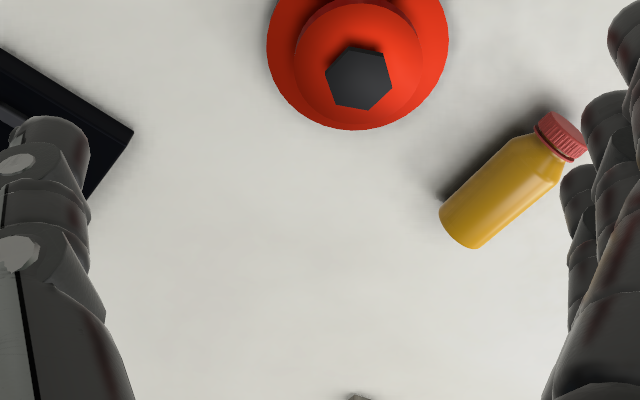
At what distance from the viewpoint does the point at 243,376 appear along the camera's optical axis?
0.532 m

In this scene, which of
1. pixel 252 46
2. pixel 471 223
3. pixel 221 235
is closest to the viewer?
pixel 252 46

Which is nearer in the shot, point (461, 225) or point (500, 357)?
point (461, 225)

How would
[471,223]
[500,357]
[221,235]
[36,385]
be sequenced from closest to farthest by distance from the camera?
[36,385], [471,223], [221,235], [500,357]

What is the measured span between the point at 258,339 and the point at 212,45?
0.298 meters

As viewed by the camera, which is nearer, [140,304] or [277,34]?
[277,34]

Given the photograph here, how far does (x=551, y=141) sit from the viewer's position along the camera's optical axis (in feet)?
0.972

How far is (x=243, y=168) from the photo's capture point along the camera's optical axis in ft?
1.158

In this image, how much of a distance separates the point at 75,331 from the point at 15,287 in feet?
0.046

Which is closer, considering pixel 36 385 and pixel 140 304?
pixel 36 385

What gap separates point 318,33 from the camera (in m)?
0.257

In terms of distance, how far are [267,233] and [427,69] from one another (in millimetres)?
179

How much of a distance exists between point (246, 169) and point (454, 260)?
18.6 centimetres

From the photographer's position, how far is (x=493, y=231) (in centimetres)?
33.4

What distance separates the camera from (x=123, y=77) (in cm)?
31.0

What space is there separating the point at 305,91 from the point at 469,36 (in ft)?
0.329

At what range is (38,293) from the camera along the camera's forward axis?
0.083 m

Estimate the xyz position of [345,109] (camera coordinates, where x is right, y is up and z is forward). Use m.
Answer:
(0.015, 0.051, 0.284)

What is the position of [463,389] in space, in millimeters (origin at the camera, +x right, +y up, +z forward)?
(155, -204, 539)

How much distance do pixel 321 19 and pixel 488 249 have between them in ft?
0.780

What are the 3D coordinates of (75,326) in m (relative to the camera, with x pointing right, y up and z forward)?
(-0.039, -0.020, 0.080)

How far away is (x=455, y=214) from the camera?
0.338 m

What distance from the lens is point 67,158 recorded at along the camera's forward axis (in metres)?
0.124
